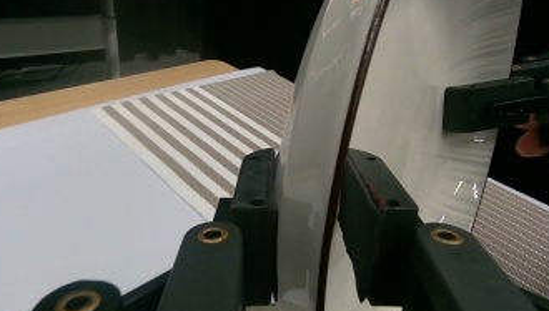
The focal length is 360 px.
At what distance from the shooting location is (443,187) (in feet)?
0.68

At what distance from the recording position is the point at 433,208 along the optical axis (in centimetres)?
20.6

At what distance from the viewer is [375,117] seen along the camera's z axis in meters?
0.16

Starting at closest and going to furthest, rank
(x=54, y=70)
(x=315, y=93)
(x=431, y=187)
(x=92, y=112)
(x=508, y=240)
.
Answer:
(x=315, y=93), (x=431, y=187), (x=508, y=240), (x=92, y=112), (x=54, y=70)

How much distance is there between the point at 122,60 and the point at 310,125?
1826 mm

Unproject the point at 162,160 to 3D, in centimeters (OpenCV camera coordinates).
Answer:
(-11.1, 0.5, 35.7)

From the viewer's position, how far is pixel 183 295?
0.184ft

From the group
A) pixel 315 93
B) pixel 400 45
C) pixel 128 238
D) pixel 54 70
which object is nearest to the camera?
pixel 315 93

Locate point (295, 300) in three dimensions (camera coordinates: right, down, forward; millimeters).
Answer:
(5, 32, 79)

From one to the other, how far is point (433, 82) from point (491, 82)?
27 millimetres

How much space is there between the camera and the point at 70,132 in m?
0.37

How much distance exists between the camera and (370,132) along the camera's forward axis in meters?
0.16

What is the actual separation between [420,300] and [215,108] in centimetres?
41.4

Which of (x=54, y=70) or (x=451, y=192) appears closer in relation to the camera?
(x=451, y=192)

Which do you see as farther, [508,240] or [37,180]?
[508,240]

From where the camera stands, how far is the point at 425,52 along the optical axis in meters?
0.17

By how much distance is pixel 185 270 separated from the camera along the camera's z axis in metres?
0.06

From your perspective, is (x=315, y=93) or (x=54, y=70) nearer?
(x=315, y=93)

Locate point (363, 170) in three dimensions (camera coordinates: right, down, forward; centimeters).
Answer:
(2.3, 0.4, 9.2)

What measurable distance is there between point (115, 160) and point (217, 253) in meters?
0.31

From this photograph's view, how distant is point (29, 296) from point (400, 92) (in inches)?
9.82

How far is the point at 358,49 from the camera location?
0.229 ft

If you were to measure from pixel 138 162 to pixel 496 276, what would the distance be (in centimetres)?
33.6
